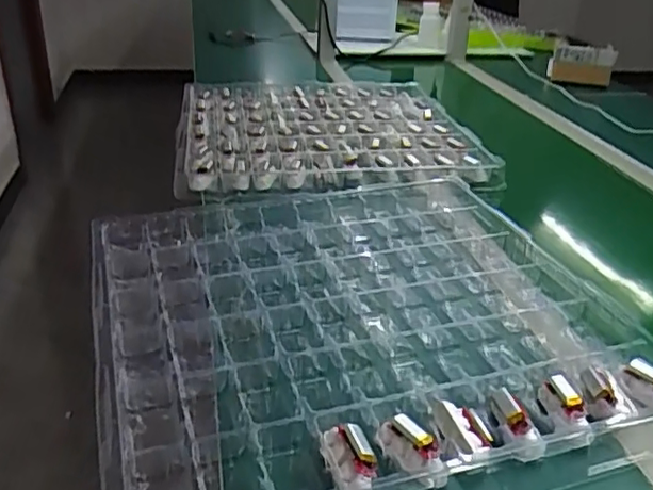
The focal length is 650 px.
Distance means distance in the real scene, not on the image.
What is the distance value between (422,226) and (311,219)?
0.456ft

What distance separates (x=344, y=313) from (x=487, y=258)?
192 millimetres

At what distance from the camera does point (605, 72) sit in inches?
58.97

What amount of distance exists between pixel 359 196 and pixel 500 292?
242 mm

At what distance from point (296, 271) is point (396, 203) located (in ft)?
0.623

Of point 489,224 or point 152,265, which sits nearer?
point 152,265

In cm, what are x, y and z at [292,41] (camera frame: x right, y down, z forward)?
(-10.9, -65.3, 208.1)

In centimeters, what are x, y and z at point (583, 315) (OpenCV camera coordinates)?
(24.5, 6.7, 61.5)

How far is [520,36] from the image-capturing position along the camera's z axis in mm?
1789

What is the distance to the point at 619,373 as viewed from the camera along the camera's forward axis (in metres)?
0.541

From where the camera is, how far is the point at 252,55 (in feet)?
5.691

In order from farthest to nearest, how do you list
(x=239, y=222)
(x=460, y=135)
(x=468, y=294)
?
(x=460, y=135), (x=239, y=222), (x=468, y=294)

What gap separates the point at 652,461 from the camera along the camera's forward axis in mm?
464

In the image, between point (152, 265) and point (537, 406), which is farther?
point (152, 265)

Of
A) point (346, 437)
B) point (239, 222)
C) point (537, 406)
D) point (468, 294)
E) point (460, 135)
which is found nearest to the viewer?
point (346, 437)

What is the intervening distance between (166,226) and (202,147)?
0.882 feet

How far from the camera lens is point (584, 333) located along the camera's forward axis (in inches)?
24.35

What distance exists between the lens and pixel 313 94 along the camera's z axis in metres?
1.263

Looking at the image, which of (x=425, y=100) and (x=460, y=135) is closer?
(x=460, y=135)

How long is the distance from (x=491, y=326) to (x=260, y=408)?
0.227 meters

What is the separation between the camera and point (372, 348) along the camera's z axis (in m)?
0.579

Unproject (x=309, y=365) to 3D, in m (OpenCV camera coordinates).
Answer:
(-0.015, 0.107, 0.573)

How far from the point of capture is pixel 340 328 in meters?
0.620
